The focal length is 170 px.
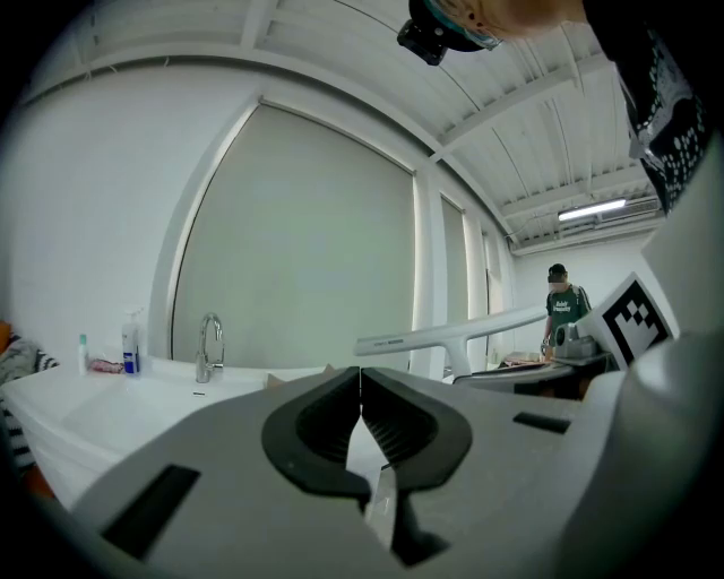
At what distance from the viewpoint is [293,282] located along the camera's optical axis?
87.9 cm

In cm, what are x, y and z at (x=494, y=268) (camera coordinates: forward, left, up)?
(234.0, -213.6, 29.4)

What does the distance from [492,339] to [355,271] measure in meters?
2.378

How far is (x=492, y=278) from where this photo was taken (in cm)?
234.2

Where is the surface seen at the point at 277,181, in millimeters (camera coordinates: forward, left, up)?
(860, 501, 627)

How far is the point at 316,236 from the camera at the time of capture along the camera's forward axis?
0.972m

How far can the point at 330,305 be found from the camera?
0.984 m

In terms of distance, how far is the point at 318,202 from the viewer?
0.996 metres

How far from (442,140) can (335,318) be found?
2.029 metres

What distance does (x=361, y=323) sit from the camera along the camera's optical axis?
3.548 ft

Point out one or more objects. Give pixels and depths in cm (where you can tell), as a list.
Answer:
- person (563,312)
- squeegee (453,335): 17.1 cm

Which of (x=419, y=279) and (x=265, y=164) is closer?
(x=265, y=164)

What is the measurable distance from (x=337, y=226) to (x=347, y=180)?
16.01 inches

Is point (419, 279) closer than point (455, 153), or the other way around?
point (419, 279)

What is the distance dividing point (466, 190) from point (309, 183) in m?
2.134

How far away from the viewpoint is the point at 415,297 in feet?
4.437

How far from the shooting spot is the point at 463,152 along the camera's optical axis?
150.4 centimetres

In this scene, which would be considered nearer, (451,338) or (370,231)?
(451,338)
